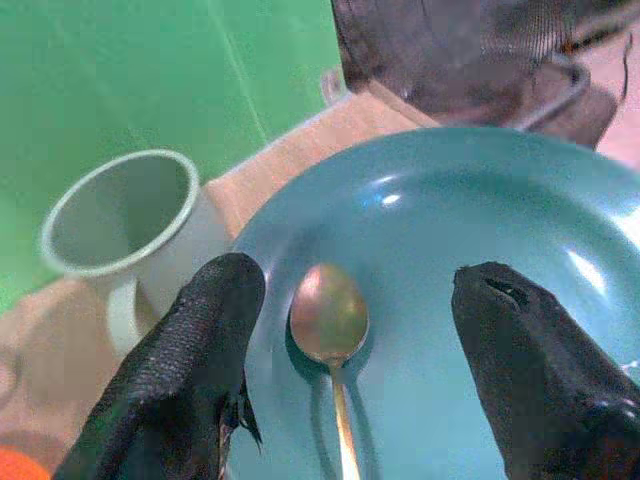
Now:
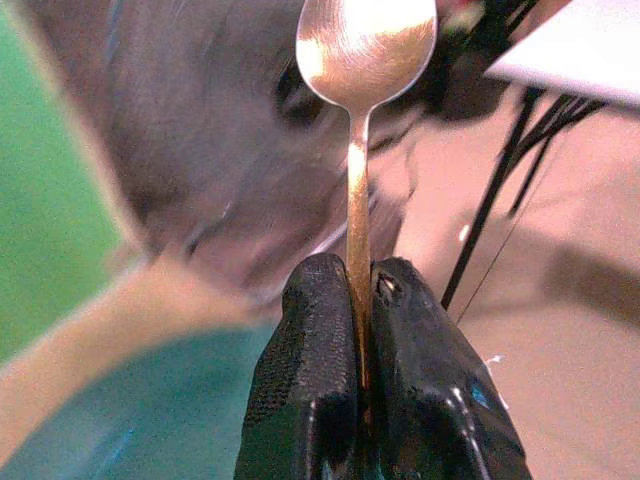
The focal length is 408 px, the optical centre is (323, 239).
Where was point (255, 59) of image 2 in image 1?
out of view
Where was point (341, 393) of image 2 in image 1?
on the gripper
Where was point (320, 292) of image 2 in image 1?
on the gripper
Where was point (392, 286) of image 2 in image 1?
on the gripper
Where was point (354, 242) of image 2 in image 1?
moved
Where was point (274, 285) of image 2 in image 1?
hidden
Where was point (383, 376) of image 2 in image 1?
on the gripper
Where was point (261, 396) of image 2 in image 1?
on the gripper
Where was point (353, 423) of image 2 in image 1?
on the gripper
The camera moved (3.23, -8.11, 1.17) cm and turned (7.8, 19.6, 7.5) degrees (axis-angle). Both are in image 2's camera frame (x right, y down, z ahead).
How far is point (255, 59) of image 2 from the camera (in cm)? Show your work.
Match in image 1: out of view, so can't triangulate
Estimated depth ~ 45.6 cm
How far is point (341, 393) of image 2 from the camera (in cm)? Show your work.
Match in image 1: it moves with the camera, so can't triangulate
Estimated depth ~ 5.8 cm
